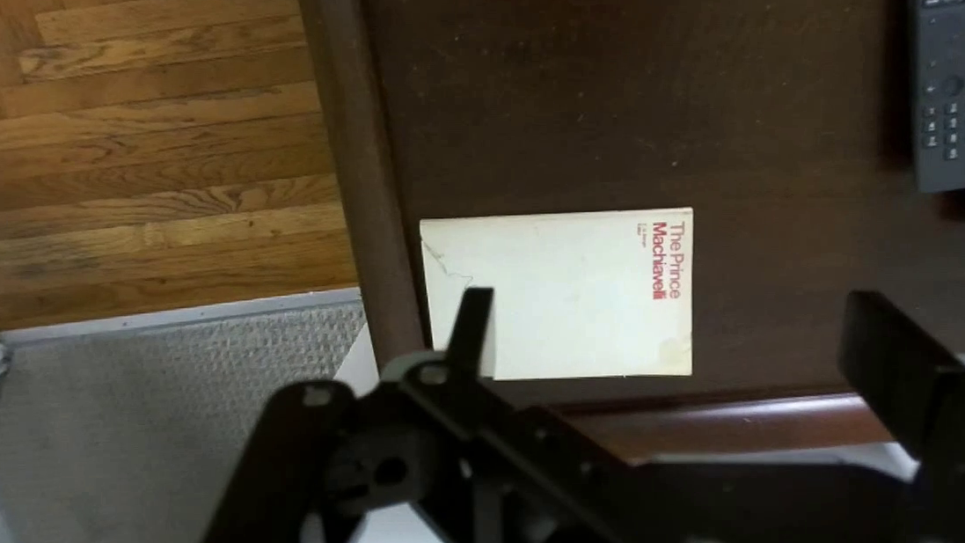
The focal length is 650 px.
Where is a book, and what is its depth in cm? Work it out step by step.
Position in the image: (565, 297)
Edges: (428, 299), (691, 291)
Size in pixels = √((691 - 428)² + (299 - 291)²) = 263 px
Actual size ≈ 19.0 cm
Depth = focal length × actual size / size in pixels = 650 × 19.0 / 263 = 47.0 cm
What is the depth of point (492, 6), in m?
0.403
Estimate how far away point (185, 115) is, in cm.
110.5
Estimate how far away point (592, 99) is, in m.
0.423
